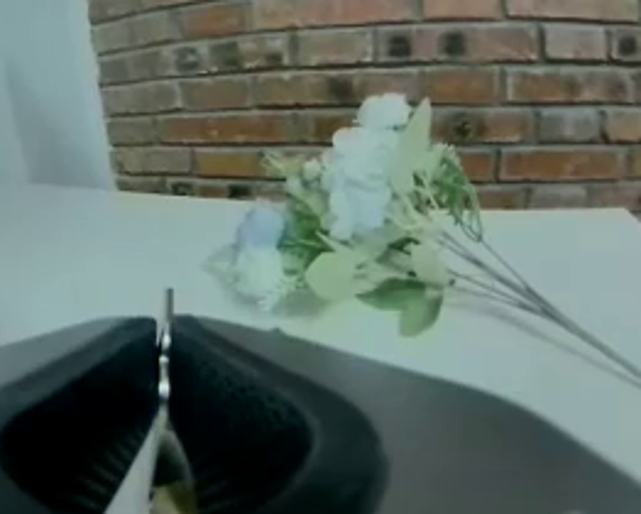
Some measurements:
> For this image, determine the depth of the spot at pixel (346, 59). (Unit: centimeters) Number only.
50.7
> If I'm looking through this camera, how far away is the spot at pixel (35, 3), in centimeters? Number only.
34.4
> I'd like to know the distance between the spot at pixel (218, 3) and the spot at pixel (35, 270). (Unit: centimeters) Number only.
46.0
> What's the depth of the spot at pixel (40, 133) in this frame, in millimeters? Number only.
424
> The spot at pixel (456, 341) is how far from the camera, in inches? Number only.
10.0
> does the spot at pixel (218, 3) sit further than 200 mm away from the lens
Yes
